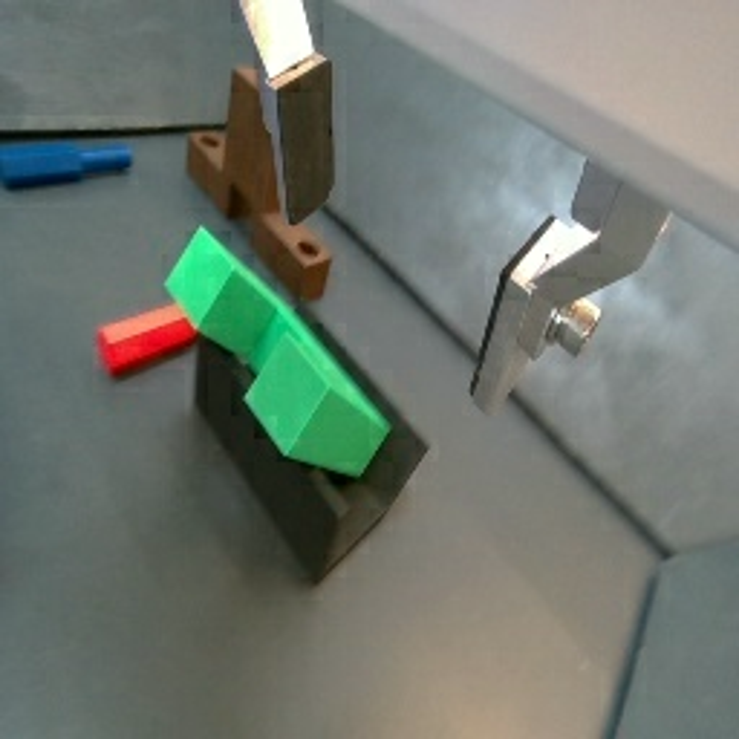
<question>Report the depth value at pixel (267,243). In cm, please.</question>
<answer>~38.9 centimetres</answer>
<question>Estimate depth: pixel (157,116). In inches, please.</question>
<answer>~18.4 inches</answer>
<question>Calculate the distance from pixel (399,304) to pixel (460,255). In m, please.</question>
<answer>~0.069 metres</answer>
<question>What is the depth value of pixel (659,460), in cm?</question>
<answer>~35.3 centimetres</answer>
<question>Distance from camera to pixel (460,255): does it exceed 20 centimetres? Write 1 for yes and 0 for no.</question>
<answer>1</answer>
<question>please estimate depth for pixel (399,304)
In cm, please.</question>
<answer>~43.1 centimetres</answer>
